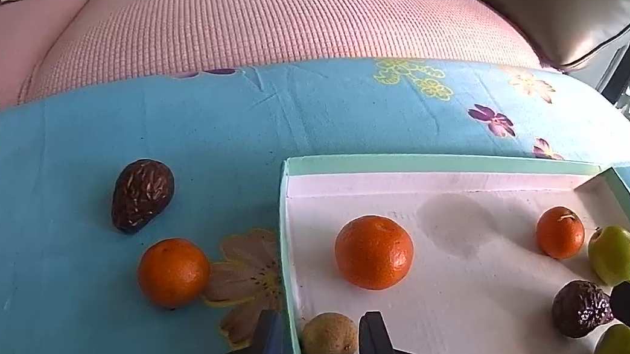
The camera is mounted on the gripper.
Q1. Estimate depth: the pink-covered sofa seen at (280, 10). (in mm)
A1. Somewhere near 384mm.

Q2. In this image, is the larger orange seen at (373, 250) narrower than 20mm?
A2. No.

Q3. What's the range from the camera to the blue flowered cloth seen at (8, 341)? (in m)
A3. 0.143m from the camera.

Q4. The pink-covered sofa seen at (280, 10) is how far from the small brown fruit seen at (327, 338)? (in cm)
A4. Around 38.3cm.

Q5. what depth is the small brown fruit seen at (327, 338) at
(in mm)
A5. Depth: 152mm.

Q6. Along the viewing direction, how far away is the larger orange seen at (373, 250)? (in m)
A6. Roughly 0.170m from the viewpoint.

